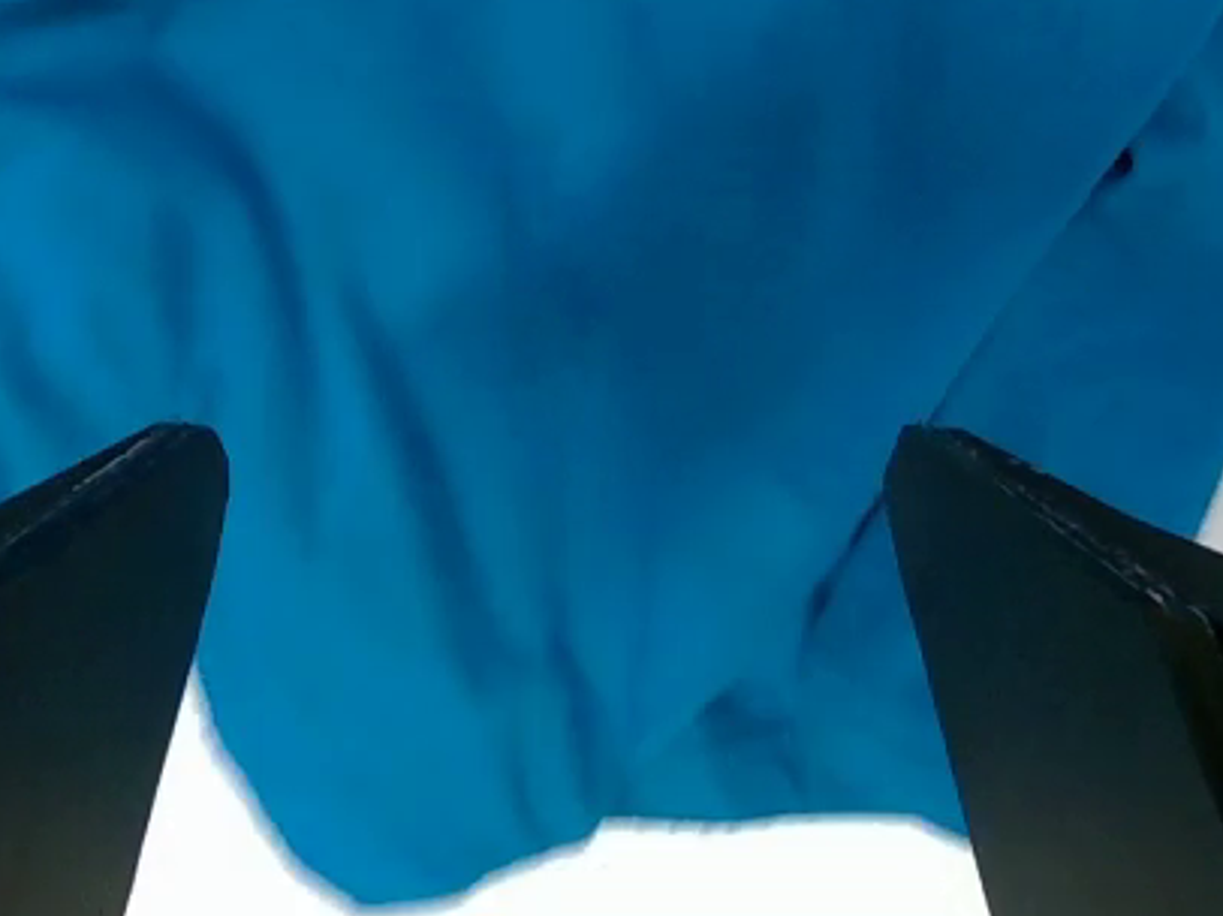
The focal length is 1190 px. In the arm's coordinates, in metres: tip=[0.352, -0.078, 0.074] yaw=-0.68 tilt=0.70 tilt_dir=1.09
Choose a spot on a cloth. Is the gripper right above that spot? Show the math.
Cloth: pixel (555, 52)
Spot straight below the gripper: (590, 383)
Gap right in the picture ≈ -0.005 m
Gap up in the picture ≈ 0.050 m
Picture right, in the arm's axes = (cos(yaw), sin(yaw)) = (cos(-0.68), sin(-0.68)) = (0.778, -0.629)
Picture up, in the arm's axes = (-sin(yaw), cos(yaw)) = (0.629, 0.778)
Move = gap right × picture right + gap up × picture up = -0.005 × (0.778, -0.629) + 0.050 × (0.629, 0.778) = (0.028, 0.042) m
Target = tip + move = (0.352, -0.078) + (0.028, 0.042) = (0.380, -0.036) m
Distance to move = √(0.028² + 0.042²) = 0.050 m
Lined up (within 0.02 m)? 0.050 ≥ 0.02, so no
